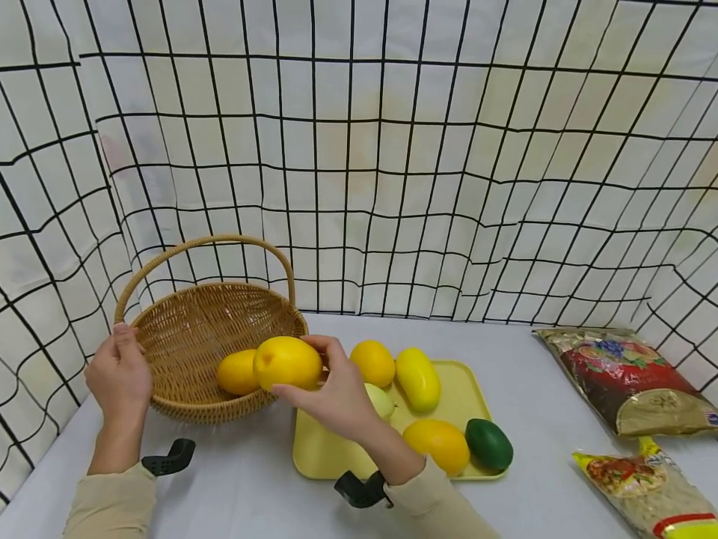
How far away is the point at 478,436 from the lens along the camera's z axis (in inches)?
20.46

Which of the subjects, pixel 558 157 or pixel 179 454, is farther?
pixel 558 157

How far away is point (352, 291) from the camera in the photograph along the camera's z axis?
0.752 metres

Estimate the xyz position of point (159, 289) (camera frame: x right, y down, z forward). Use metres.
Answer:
(-0.402, 0.046, 0.715)

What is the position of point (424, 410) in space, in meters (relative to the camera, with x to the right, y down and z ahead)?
(0.102, 0.247, 0.580)

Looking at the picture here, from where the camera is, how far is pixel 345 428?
37.7cm

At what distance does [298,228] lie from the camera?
670 millimetres

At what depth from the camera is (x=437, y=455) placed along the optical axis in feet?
1.563

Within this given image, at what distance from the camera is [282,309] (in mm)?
619

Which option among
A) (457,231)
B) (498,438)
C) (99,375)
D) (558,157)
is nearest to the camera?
(99,375)

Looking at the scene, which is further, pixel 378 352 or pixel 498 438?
pixel 378 352

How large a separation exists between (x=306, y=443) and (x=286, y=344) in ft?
0.640

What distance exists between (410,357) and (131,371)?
0.409 metres

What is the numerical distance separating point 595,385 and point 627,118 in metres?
0.476

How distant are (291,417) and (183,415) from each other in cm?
16.3

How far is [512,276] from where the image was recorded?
732 millimetres

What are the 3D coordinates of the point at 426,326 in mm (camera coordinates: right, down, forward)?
(142, 135, 783)

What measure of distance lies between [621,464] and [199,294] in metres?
0.688

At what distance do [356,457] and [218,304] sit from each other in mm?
365

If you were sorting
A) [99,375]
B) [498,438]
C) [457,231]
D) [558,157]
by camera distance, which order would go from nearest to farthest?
[99,375]
[498,438]
[558,157]
[457,231]

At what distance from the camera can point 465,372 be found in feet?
2.139

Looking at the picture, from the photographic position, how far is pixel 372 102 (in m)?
0.544

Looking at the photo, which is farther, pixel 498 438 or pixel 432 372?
pixel 432 372
